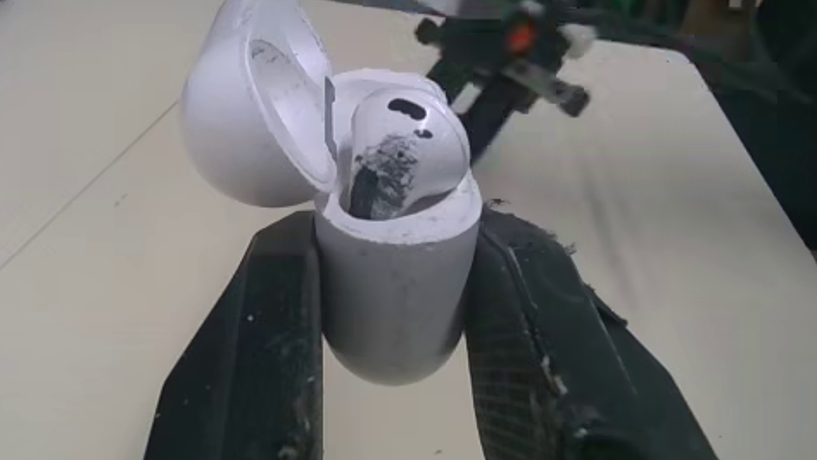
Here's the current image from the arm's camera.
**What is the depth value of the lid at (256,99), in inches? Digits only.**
3.1

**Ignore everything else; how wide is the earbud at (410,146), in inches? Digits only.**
0.5

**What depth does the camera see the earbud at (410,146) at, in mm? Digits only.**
78

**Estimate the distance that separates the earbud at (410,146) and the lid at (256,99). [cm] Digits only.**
1.8

